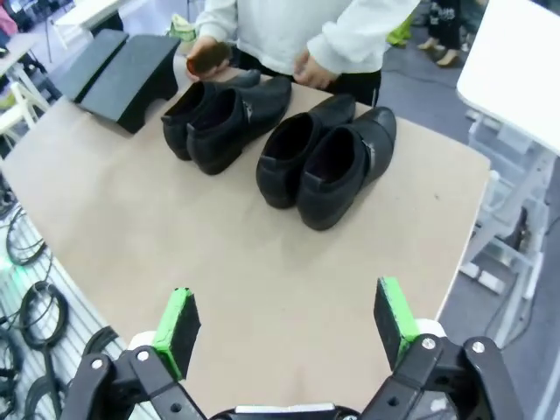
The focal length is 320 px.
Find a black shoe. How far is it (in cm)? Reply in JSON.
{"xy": [353, 155], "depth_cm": 44.7}
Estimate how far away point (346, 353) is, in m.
0.378
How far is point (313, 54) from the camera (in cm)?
58.2
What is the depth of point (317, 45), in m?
0.568
